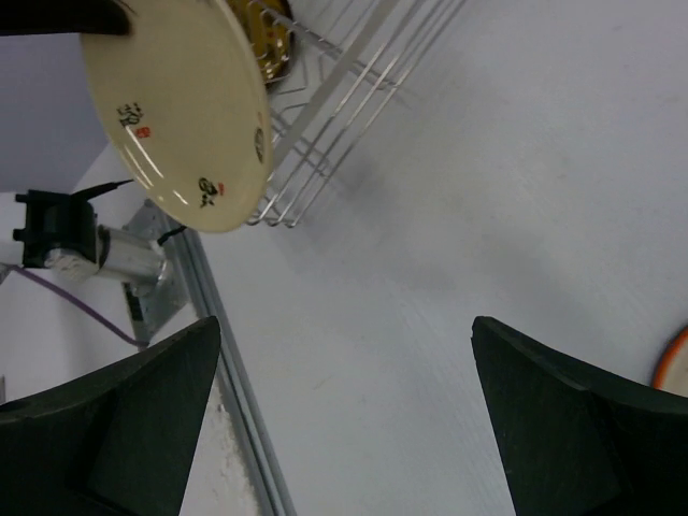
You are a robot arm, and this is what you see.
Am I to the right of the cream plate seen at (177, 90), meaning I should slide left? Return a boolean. True
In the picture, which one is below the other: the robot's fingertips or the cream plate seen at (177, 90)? The robot's fingertips appear below the cream plate seen at (177, 90) in the picture.
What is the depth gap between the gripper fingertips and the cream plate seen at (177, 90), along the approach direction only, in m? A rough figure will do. Still 0.16 m.
